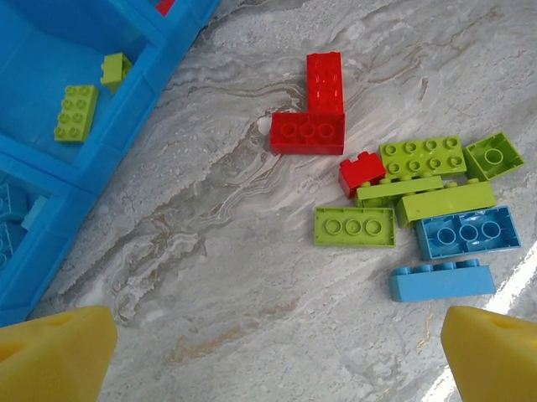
Q: If the robot pushed the blue brick at pixel column 485, row 230 sideways toward the studs-up brick at pixel column 75, row 119, would it push to the right or left, as seen by the camera?
(A) right
(B) left
A: B
Q: A tight bounding box around the blue brick at pixel column 485, row 230 must grow to also include the studs-up brick at pixel column 75, row 119. Which side edge has to be pushed outward, the left or right one?
(A) left
(B) right
A: A
Q: Printing this photo line by line beginning at the top, would the blue brick at pixel column 485, row 230 start printing earlier than the studs-up brick at pixel column 75, row 119?
(A) no
(B) yes
A: A
